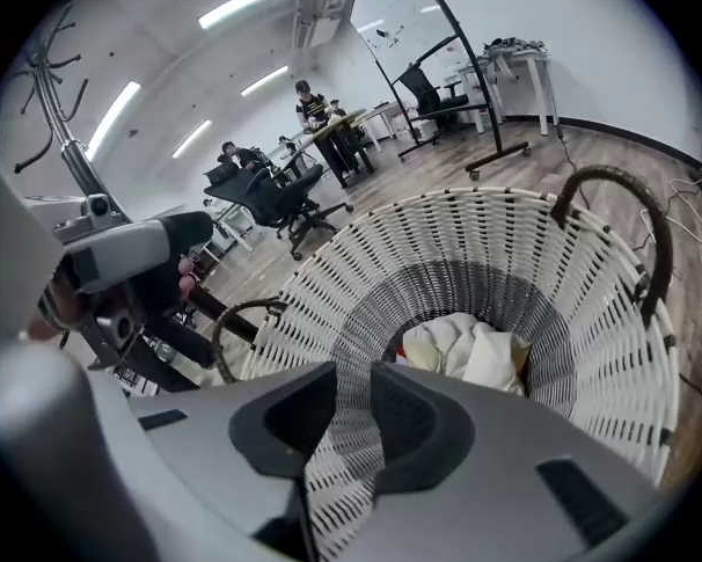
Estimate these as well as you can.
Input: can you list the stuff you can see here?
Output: a woven basket with pale soft items inside, gripper jaws, office chairs, desks, a coat rack, a board on a wheeled stand, and a few people.
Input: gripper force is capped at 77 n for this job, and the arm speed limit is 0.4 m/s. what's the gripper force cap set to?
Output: it's capped at 77 n.
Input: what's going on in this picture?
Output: a gripper is held over a woven basket with some pale cloth-like items at the bottom, in a bright room with people and desks in the background.
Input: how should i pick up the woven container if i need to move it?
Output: grab it by both of its curved handles and lift evenly.
Input: Please report the distance between the lens and the surface at x=434, y=150. (in centimetres) Round it. Tell me briefly.
Output: 153 centimetres.
Input: In this image, is the surface at x=375, y=303 over 80 centimetres away from the camera? Answer yes or no.
Output: no
Input: How far is the basket wall at x=487, y=214 from where the picture was taken in centimetres? Round it. Tell me briefly.
Output: Depth: 18 centimetres.
